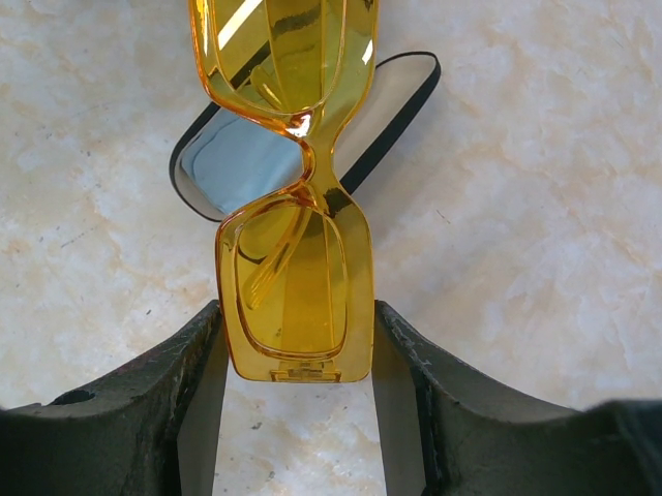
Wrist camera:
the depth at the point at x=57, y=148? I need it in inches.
I'd say 10.9 inches.
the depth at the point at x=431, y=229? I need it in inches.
I'd say 11.6 inches.
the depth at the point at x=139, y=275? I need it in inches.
I'd say 10.6 inches.
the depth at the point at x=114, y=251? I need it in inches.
I'd say 10.6 inches.
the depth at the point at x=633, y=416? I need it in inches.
I'd say 1.3 inches.
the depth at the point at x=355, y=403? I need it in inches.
I'd say 10.7 inches.
